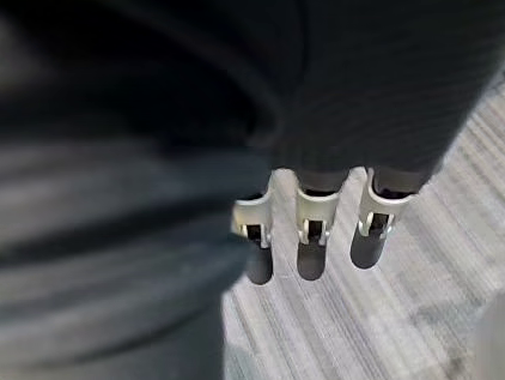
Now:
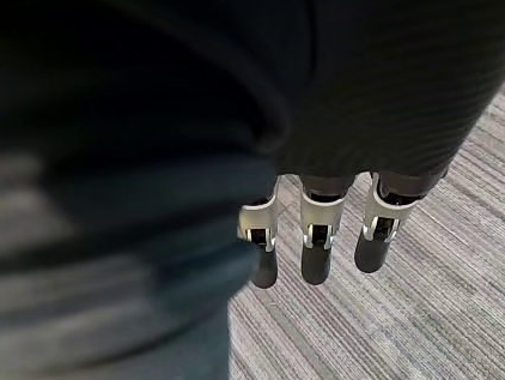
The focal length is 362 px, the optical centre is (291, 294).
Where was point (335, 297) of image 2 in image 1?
[344, 283]
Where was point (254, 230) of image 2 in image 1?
on the gripper
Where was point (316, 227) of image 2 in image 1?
on the gripper
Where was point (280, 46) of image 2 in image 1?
on the gripper
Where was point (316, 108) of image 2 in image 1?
on the gripper
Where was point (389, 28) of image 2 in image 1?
on the gripper
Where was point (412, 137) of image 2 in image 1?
on the gripper
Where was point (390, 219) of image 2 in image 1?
on the gripper
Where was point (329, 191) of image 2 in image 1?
on the gripper
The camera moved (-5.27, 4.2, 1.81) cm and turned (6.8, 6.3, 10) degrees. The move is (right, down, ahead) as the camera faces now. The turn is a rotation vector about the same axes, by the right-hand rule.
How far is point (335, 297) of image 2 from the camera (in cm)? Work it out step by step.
Same point in image 1: (344, 283)
Lens distortion: small
Corrected for the turn = (344, 283) rotated by (-6.8, -6.3, -10) degrees = (305, 320)
Parallax in x = 305 − 335 = -30 px
Pixels from centre = 305 − 291 = 14 px
Depth = (focal length × move right − pixels from centre × move ahead) / parallax = (362 × (-5.27) − 14 × 1.81) / (-30) = (-1907.74 − 25.34) / (-30) = -1933.08 / (-30) = 64.4 cm
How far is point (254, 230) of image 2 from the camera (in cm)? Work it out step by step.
Same point in image 1: it moves with the camera, so can't triangulate
Estimated depth ≈ 14.3 cm
